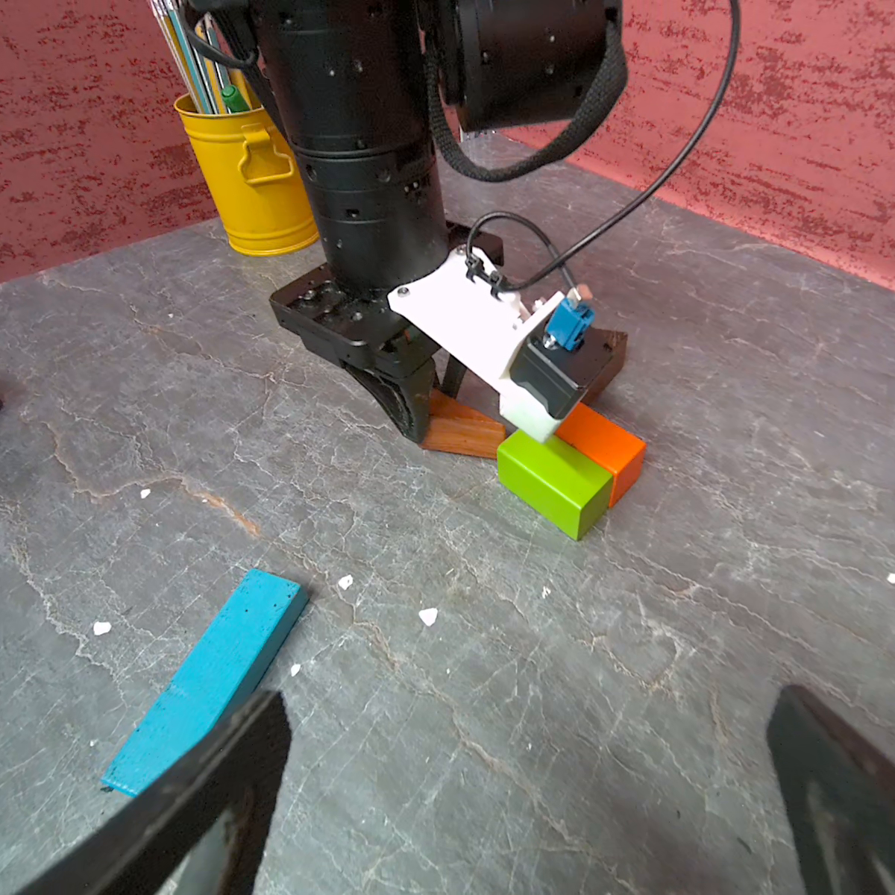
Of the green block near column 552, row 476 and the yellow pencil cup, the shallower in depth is the green block.
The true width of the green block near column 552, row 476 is 38 mm.
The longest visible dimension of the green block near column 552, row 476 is 66 mm.
